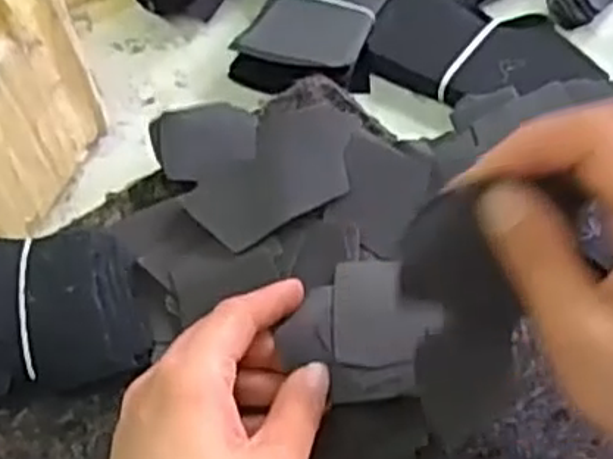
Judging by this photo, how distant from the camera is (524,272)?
30.9 centimetres

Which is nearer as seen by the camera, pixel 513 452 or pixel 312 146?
pixel 513 452

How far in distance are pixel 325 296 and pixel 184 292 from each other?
2.92 inches

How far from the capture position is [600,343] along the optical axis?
11.65 inches

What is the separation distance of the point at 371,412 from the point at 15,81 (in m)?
0.227

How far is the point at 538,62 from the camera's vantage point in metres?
0.523

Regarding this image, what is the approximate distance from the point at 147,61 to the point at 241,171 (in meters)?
0.156

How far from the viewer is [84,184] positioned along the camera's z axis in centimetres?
51.5

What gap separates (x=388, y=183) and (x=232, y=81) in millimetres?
159

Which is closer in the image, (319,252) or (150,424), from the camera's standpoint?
(150,424)

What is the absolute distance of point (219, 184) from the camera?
17.78 inches

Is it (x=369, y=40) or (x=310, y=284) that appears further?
(x=369, y=40)

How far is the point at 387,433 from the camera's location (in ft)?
1.272

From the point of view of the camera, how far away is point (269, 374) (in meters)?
0.379

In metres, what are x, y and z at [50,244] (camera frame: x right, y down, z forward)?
(-0.120, 0.007, 0.419)

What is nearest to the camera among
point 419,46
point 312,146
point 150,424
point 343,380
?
point 150,424

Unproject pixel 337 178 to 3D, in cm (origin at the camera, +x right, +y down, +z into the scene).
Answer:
(1.5, -2.4, 43.4)

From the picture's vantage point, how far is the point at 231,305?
355 millimetres

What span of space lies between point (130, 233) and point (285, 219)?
8.5 cm

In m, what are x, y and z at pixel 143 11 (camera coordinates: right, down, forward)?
(-0.106, -0.141, 0.585)

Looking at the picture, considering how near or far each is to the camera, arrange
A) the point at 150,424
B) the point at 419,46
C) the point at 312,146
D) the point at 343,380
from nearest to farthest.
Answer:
1. the point at 150,424
2. the point at 343,380
3. the point at 312,146
4. the point at 419,46

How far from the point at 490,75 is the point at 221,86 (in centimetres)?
16.0

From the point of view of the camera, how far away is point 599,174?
0.302 meters
